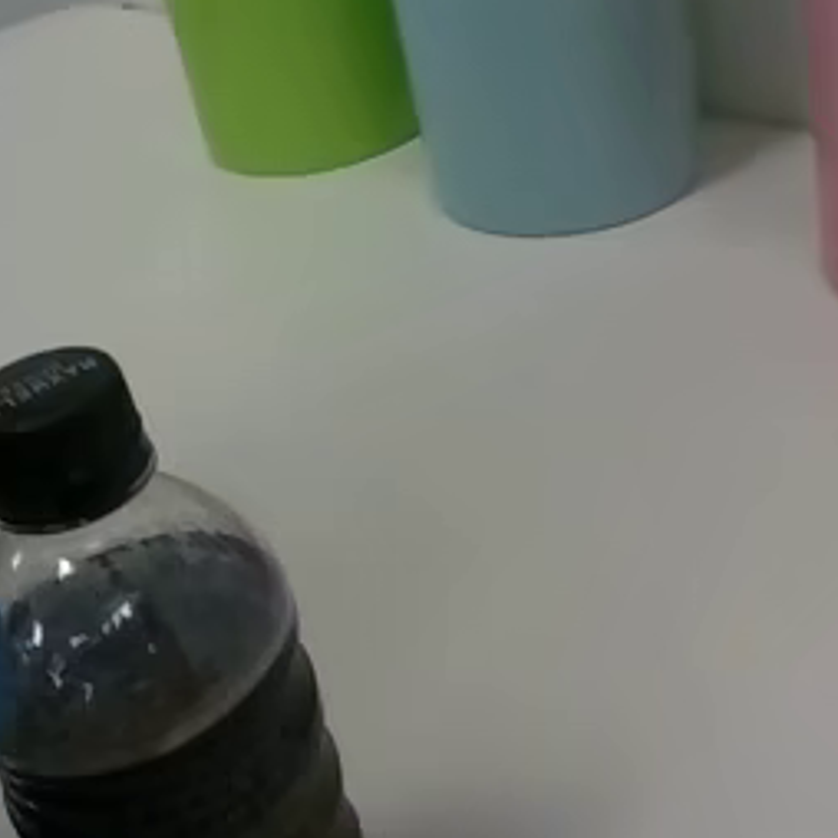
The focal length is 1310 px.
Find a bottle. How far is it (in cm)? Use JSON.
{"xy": [163, 780], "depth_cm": 24.4}
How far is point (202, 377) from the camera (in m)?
0.592
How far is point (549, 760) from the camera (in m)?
0.374
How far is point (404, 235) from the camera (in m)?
0.692
